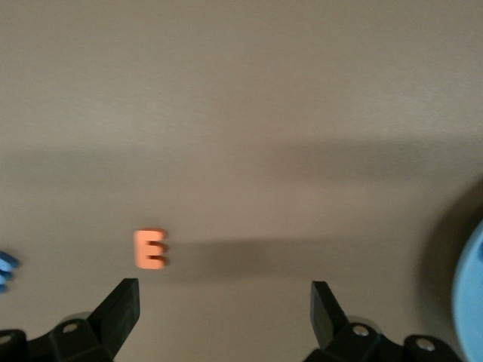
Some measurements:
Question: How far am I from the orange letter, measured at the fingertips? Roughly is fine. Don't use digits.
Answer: Nine centimetres.

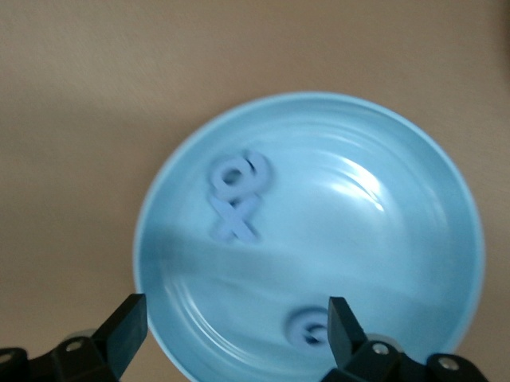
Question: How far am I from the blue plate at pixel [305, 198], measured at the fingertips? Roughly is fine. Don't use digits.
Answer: Eight centimetres.

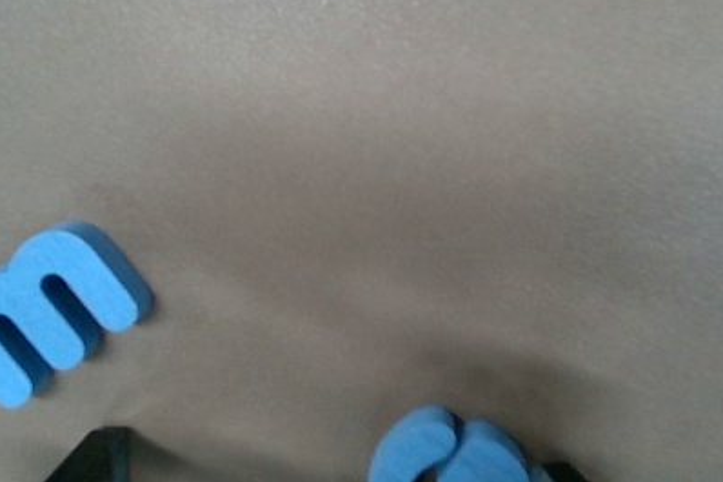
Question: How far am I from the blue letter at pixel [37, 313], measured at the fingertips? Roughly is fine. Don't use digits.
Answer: Eight centimetres.

